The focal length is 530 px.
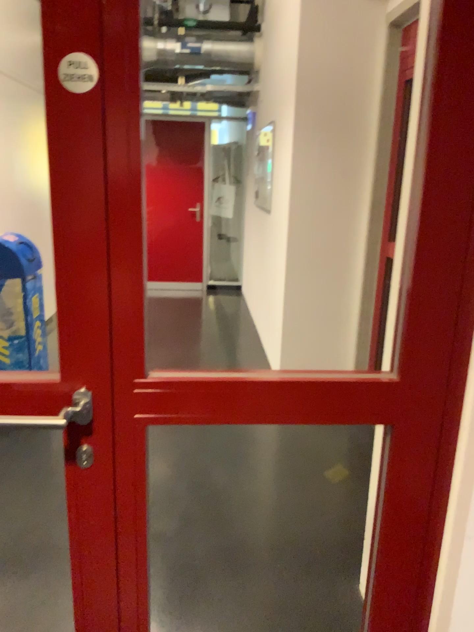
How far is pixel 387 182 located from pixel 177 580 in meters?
2.59

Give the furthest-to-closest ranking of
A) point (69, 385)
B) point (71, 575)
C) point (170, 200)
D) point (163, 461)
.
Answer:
1. point (163, 461)
2. point (170, 200)
3. point (71, 575)
4. point (69, 385)

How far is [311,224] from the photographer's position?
3.61 meters

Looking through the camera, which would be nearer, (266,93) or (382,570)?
(382,570)

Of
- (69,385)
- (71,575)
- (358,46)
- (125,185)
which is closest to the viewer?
(125,185)

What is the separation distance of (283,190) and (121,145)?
3.06 m

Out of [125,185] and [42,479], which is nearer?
[125,185]

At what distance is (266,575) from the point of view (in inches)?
79.8

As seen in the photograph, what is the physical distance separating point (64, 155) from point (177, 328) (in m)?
1.33

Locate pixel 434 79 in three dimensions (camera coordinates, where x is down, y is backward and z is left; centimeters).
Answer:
(-39, -88, -33)

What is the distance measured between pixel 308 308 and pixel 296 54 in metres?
1.65

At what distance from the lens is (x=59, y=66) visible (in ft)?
2.72

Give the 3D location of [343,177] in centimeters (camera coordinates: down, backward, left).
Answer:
(-92, -356, -71)

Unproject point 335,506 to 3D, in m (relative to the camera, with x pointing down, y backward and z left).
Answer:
(0.90, -2.47, -0.46)

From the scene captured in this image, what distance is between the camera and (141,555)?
3.51 ft

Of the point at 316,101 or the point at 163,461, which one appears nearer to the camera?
the point at 163,461

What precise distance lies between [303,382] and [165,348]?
47.1 inches

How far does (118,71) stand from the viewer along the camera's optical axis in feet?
2.73

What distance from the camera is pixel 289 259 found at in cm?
367

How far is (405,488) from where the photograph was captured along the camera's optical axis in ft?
3.50

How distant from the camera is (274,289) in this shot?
4.09 meters

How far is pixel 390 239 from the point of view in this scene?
3414mm

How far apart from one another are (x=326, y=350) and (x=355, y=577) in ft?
6.44
